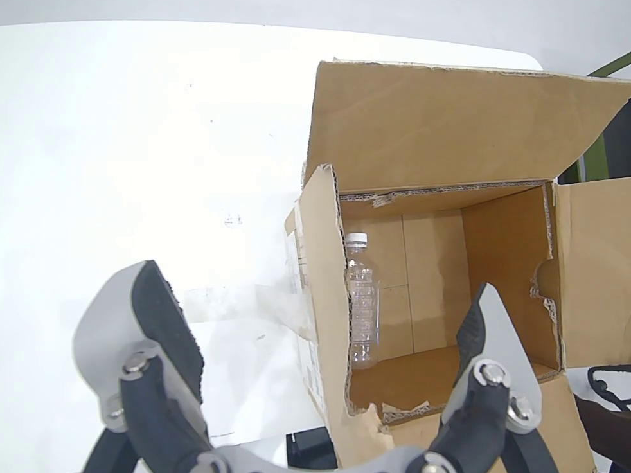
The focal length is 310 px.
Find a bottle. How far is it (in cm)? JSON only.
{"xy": [362, 281], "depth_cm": 42.5}
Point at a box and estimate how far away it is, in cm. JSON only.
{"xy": [445, 163], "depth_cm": 28.8}
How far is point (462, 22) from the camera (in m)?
1.201
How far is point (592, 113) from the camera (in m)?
0.274
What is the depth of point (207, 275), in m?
0.418
